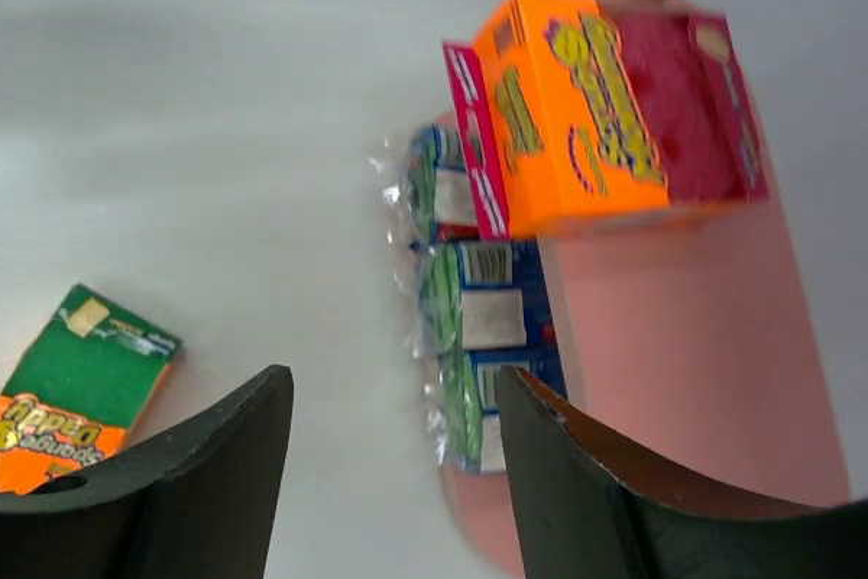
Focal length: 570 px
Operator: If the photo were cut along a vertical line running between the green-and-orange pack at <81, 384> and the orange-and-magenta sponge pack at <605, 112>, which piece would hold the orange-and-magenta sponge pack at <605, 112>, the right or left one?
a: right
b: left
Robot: a
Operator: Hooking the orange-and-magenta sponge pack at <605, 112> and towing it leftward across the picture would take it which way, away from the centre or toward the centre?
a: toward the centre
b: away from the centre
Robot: a
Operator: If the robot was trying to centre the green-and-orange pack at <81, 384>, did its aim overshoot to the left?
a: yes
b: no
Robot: b
